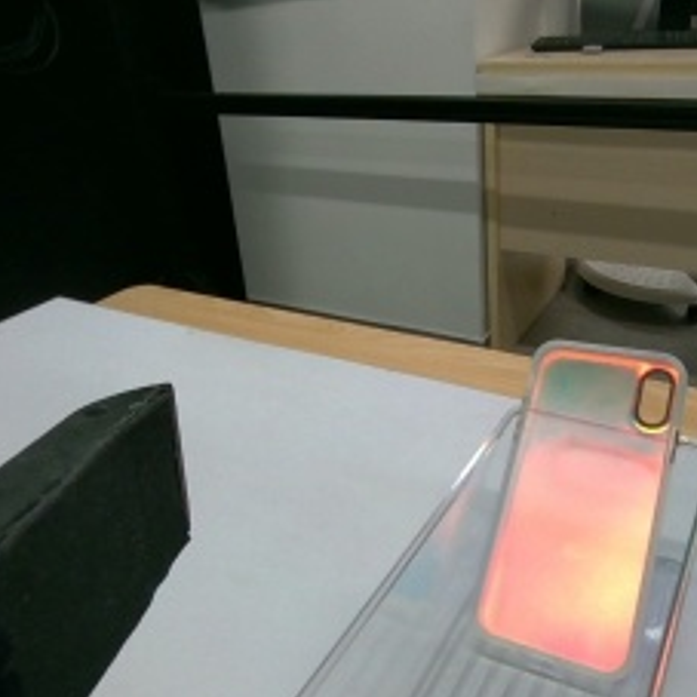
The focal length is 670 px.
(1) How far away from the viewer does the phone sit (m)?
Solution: 0.295 m
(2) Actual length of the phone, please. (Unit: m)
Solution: 0.148 m
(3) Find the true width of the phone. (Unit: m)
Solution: 0.066 m
